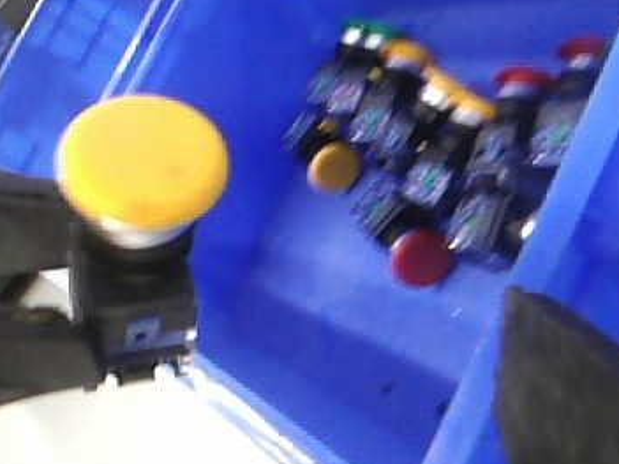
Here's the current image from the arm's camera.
**Question:** The yellow mushroom button located at <141, 159> should sit in the middle of the final image. Trimming is not allowed, only adding canvas: which side, right or left?
**Answer:** left

**Question:** Compared with panning right, does panning the camera left carry less or more chance of the yellow mushroom button located at <141, 159> blocking the middle of the view?
**Answer:** more

